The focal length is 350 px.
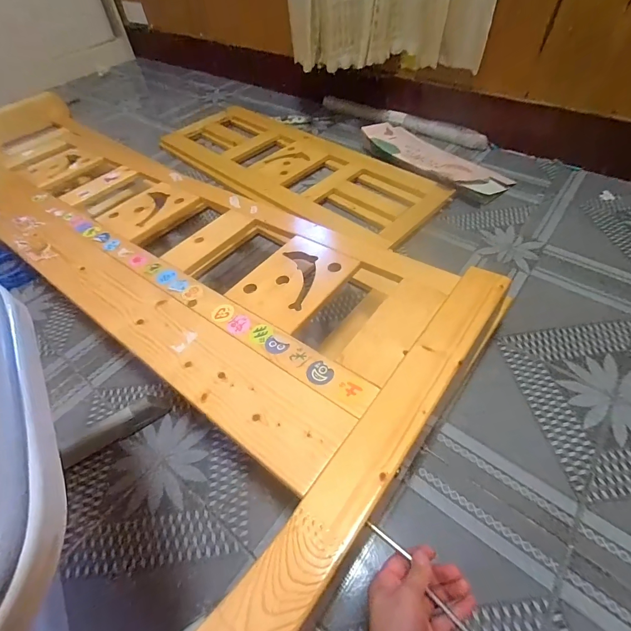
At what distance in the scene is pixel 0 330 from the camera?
12.11 inches

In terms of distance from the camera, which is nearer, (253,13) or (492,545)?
(492,545)

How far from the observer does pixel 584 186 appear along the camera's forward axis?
3.461ft

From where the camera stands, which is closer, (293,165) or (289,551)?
(289,551)

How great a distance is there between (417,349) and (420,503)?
0.267 m

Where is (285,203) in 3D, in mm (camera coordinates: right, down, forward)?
(-89, -333, 1048)

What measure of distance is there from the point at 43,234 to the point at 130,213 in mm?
189

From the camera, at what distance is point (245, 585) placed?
33.7 cm

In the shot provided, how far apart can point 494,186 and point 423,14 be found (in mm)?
555

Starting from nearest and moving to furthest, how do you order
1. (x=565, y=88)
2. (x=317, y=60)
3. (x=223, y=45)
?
(x=565, y=88)
(x=317, y=60)
(x=223, y=45)

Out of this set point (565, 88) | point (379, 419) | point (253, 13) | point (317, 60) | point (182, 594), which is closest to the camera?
point (379, 419)

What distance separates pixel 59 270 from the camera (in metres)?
0.717

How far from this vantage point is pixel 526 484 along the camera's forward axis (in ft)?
1.895

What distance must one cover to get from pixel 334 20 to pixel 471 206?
728 mm

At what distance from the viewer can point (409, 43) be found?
113.2 cm

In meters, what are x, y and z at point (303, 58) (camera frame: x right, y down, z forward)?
(-0.040, -0.854, 1.167)

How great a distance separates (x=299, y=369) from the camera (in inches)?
20.26

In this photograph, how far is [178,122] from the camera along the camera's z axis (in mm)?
1527

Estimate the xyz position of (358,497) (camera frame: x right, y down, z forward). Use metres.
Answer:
(0.048, 0.205, 0.395)

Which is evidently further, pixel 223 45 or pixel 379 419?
pixel 223 45

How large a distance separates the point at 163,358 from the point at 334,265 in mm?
332

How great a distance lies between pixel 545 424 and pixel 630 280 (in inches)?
18.33

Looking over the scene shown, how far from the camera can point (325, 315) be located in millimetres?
820
